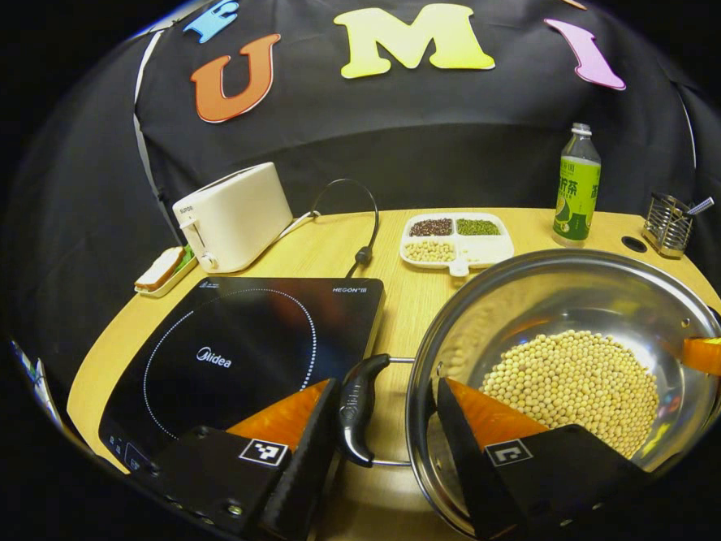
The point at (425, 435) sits 9.6 cm from the camera.
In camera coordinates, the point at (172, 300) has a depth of 37.5 cm.
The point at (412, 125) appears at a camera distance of 45.3 cm.
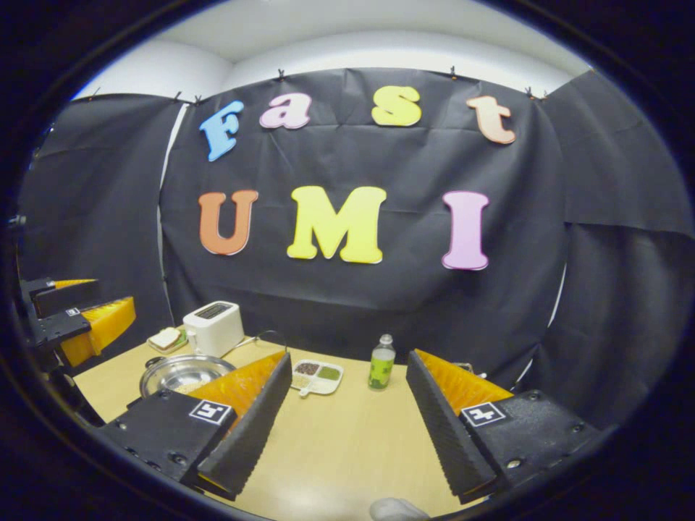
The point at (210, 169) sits 83.7 cm from the camera.
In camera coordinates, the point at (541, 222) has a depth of 62.4 cm.
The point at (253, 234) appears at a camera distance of 84.9 cm.
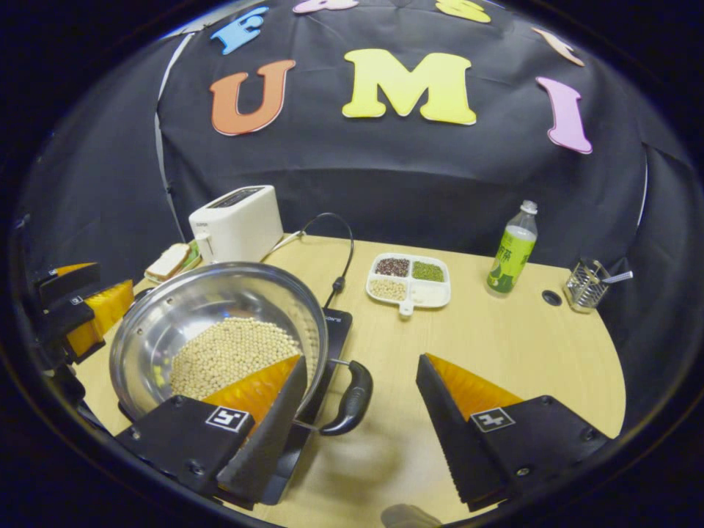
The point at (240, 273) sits 28.2 cm from the camera.
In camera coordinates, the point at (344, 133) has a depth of 52.2 cm.
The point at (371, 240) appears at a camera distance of 68.8 cm.
